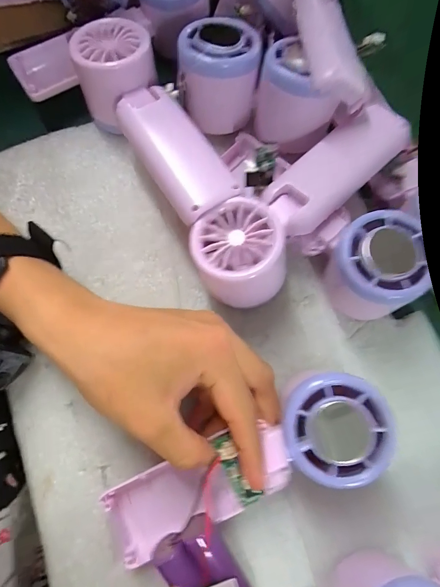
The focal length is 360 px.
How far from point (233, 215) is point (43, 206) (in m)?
0.153

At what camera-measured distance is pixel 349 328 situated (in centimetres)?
25.0

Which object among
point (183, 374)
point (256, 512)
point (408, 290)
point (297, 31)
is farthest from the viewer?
point (297, 31)

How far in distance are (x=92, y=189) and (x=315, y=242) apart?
0.169m

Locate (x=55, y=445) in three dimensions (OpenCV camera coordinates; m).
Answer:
(-0.102, 0.095, 0.225)

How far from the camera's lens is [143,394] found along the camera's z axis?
0.176m

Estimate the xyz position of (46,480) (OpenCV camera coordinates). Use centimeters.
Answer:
(-10.6, 11.4, 22.0)

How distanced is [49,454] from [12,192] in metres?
0.193

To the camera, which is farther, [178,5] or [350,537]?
[178,5]

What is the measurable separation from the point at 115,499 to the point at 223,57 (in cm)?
28.4

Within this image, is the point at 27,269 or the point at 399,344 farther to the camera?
the point at 399,344

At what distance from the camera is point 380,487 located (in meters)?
0.223

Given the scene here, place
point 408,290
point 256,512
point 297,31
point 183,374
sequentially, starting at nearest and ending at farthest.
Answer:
point 183,374 → point 408,290 → point 256,512 → point 297,31

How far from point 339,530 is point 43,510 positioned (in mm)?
179

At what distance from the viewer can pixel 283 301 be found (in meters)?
0.255

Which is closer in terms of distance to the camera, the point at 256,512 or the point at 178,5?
the point at 256,512

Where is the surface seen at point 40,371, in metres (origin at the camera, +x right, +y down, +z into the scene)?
(-0.117, 0.051, 0.234)

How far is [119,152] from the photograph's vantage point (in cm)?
27.9

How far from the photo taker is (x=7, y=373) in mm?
217

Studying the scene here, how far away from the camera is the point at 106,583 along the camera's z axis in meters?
0.205

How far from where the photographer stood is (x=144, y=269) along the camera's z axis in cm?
25.8

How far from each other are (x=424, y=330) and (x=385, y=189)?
4.03 inches

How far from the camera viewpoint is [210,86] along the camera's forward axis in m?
0.245
